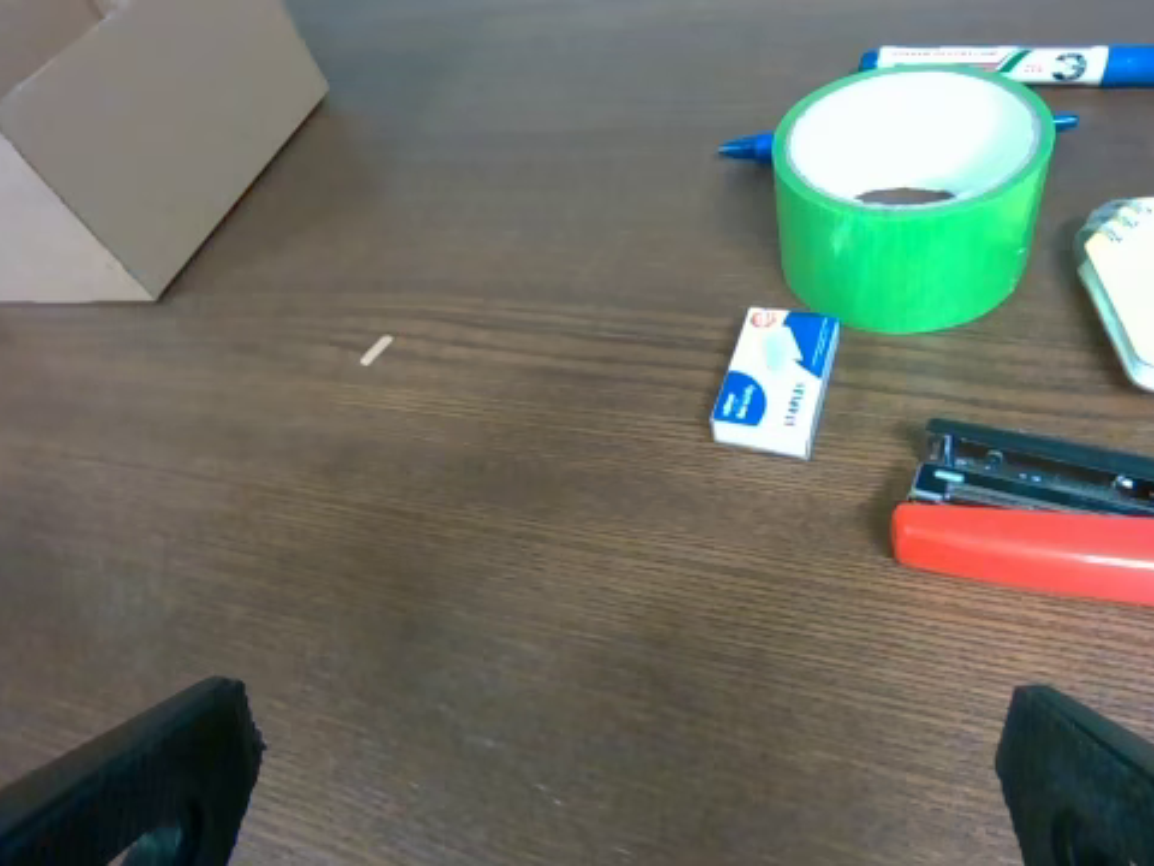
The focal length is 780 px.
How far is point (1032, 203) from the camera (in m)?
0.250
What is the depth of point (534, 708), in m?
0.219
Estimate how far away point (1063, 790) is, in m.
0.082
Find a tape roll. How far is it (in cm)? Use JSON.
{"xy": [907, 268], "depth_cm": 25.2}
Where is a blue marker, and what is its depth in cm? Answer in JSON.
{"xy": [1099, 63], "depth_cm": 32.5}
